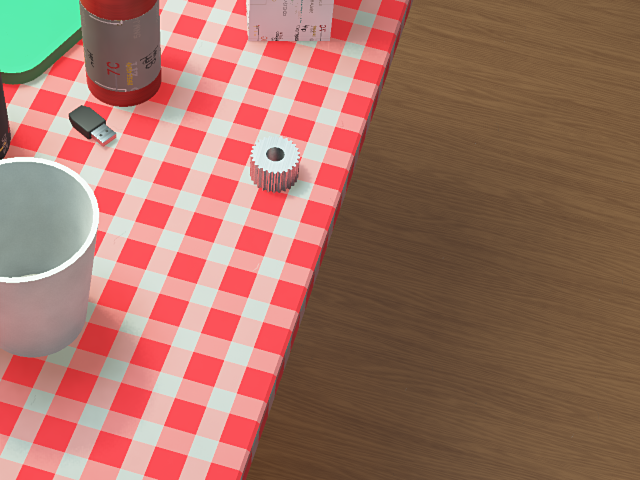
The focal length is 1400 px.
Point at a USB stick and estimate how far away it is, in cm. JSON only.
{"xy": [91, 125], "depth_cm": 91.2}
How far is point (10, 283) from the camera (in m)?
0.732
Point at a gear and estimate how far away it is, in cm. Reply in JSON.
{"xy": [274, 164], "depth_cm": 88.8}
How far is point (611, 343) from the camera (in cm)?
158.7
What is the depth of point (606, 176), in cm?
173.4
